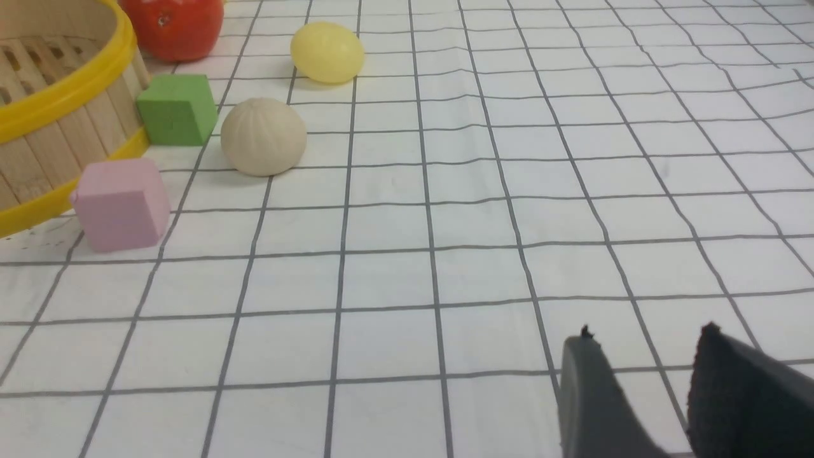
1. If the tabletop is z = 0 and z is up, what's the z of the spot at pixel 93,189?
0.038m
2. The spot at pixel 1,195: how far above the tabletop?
0.024m
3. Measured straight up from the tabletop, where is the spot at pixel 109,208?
0.029m
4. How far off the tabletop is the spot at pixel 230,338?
0.000m
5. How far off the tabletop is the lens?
0.217m
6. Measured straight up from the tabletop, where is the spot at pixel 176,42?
0.024m
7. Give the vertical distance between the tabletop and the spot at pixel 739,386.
0.128m
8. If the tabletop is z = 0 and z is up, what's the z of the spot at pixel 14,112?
0.064m
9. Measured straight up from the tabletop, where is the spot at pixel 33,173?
0.030m
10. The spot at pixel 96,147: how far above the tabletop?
0.025m
